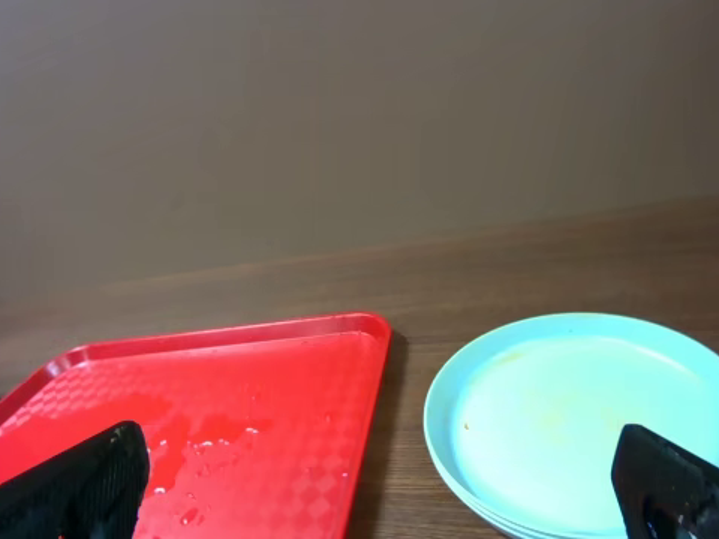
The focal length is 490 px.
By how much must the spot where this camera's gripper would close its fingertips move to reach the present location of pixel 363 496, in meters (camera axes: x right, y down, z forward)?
(-0.001, 0.107, 0.208)

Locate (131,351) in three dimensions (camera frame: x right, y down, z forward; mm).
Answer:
(-252, 90, 547)

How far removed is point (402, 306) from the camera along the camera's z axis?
0.49 m

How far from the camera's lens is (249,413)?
1.321ft

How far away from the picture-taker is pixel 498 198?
1.934 feet

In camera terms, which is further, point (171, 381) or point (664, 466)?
point (171, 381)

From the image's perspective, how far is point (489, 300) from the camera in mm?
463

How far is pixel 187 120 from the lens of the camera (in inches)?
24.83

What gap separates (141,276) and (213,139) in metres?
0.27

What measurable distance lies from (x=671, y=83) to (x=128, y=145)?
26.19 inches

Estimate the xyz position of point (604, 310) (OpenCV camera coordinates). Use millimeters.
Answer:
(208, 35, 402)

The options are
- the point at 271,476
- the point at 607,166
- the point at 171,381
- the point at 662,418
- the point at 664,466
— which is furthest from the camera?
the point at 607,166

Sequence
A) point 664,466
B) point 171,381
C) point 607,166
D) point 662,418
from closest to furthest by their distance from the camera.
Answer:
point 664,466 < point 662,418 < point 171,381 < point 607,166

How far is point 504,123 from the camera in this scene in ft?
1.79

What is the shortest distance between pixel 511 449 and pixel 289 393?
0.19 metres

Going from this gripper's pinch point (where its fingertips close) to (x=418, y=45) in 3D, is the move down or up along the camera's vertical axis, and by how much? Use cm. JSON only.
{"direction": "up", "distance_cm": 28.0}

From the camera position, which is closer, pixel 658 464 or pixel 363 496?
pixel 658 464

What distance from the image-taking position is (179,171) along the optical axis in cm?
67.0

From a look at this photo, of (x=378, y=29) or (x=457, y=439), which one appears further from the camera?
(x=378, y=29)

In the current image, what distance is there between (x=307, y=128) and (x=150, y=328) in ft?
1.02

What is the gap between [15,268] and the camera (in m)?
0.82

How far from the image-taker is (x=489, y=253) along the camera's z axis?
54.8 centimetres

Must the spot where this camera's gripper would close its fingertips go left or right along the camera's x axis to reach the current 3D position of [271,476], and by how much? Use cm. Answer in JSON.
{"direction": "left", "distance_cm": 6.4}

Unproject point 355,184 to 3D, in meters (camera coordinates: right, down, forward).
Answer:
(-0.004, -0.108, 0.622)

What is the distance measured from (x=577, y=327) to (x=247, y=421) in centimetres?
26.8

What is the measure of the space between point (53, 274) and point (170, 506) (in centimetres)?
62.1

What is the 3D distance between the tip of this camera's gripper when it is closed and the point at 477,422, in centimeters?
24.8
